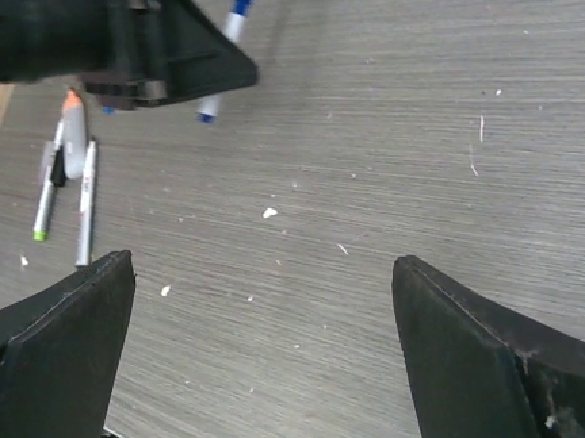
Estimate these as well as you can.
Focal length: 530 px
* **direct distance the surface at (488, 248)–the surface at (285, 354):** 14.4 cm.
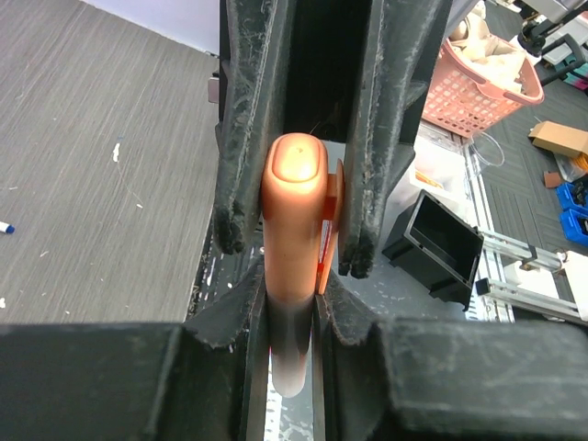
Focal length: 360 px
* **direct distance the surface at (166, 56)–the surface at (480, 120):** 70.6 cm.
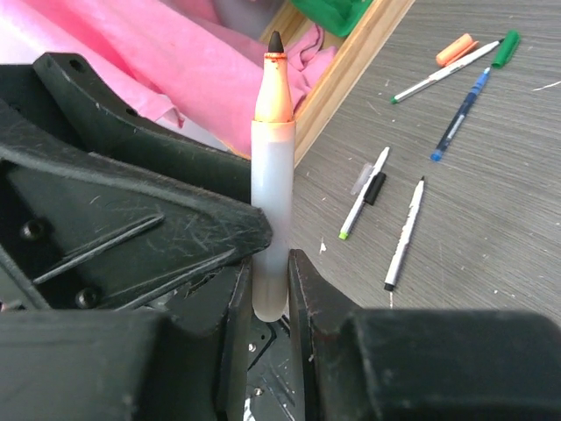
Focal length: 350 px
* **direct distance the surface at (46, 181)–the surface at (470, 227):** 35.3 cm.
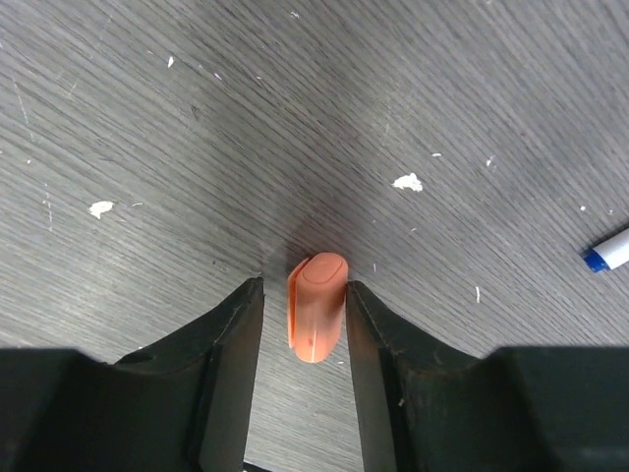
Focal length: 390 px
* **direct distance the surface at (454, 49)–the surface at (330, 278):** 8.0 cm.
